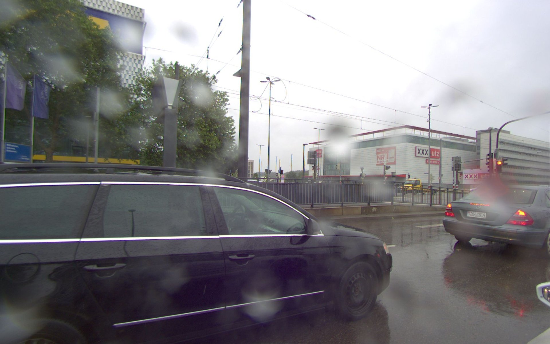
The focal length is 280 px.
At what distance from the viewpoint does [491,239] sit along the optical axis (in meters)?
5.65

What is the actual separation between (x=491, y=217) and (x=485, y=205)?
0.28m

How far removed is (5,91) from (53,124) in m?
7.36

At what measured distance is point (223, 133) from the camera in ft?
125

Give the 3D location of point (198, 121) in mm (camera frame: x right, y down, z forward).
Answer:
(-10011, -6446, 35783)

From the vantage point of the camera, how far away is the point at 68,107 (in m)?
28.6

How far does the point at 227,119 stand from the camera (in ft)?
128

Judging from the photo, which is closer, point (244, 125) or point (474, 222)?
point (474, 222)

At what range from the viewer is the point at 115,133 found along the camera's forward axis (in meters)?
30.3

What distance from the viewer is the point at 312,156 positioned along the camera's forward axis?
42224 mm

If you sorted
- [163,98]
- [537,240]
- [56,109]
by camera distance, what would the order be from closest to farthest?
1. [537,240]
2. [163,98]
3. [56,109]

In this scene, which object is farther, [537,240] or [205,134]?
[205,134]

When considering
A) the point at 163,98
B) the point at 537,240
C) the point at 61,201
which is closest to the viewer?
the point at 61,201

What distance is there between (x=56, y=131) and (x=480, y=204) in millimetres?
42942

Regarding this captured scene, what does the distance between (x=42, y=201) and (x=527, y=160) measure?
24.0ft

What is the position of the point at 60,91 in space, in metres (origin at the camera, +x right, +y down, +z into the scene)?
(-21.87, -7.98, 28.44)

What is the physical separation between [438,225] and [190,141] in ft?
106

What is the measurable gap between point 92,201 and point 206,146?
34414 millimetres

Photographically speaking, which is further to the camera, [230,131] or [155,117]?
[230,131]

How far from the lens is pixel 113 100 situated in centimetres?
2835

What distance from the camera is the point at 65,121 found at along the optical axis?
29.1 meters

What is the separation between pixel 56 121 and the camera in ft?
102

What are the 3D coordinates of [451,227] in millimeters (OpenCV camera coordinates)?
(3963, 1168, 6395)
